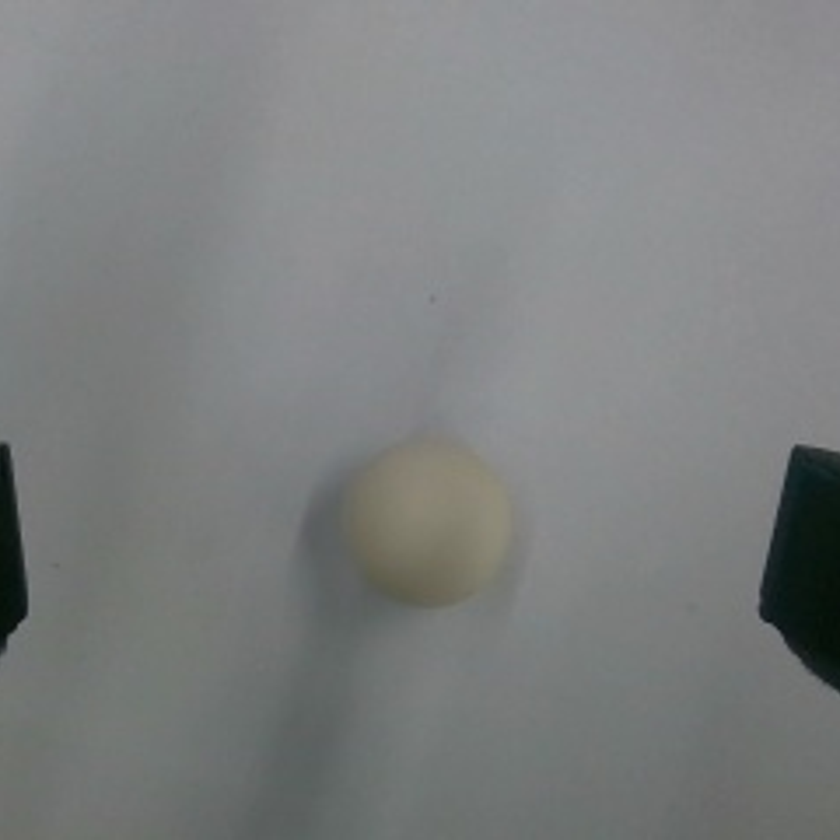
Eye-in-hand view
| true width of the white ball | 3.7 cm |
